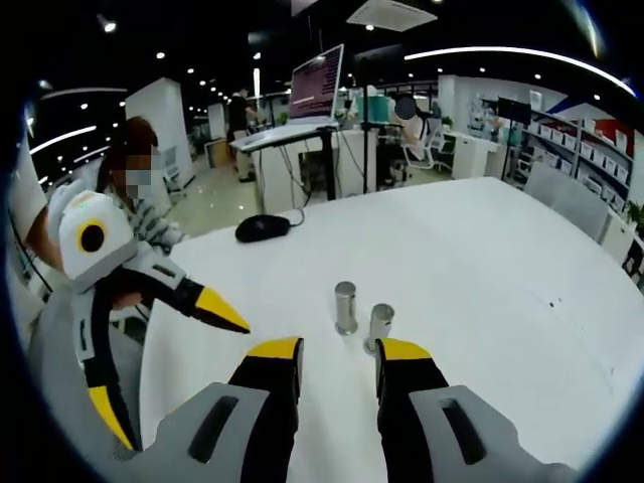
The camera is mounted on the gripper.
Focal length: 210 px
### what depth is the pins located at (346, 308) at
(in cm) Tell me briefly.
Approximately 19.6 cm.

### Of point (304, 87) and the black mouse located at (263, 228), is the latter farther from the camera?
no

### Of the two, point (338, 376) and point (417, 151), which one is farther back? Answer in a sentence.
Point (417, 151) is deeper.

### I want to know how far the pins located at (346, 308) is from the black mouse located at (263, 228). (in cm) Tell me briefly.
Just about 24.8 cm.

